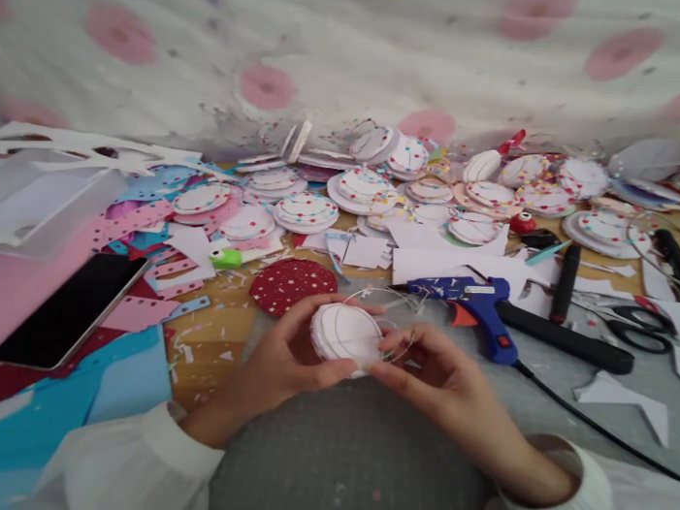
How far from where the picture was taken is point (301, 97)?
408 millimetres

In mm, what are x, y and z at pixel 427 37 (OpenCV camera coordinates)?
(103, -340, 328)

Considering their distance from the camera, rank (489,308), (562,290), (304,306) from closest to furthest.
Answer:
(304,306) < (489,308) < (562,290)

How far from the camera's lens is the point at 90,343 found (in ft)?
1.072

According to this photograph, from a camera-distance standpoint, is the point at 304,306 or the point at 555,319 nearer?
the point at 304,306

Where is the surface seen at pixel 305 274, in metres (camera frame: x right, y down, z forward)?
(-0.041, 0.029, 0.368)

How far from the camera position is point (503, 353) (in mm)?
298

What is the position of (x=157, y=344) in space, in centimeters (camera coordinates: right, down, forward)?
(-18.6, 11.8, 32.7)

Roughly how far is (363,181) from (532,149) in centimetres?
31.7

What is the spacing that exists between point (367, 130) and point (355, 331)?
38.4cm

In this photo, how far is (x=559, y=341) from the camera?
323 mm

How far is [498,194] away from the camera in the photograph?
0.436 metres

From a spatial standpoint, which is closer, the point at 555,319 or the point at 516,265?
the point at 555,319

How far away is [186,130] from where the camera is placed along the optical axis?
1.520ft

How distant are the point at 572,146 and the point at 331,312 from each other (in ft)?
1.734

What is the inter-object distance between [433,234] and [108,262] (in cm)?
72.1

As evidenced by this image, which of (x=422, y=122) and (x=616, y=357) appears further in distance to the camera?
(x=422, y=122)

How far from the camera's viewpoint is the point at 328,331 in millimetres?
250

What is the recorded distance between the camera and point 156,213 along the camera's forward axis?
1.376 feet

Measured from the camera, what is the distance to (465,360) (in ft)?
0.789

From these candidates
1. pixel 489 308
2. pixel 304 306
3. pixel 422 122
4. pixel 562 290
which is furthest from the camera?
pixel 422 122

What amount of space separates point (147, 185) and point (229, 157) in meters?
0.148

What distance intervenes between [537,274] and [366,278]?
20.0cm
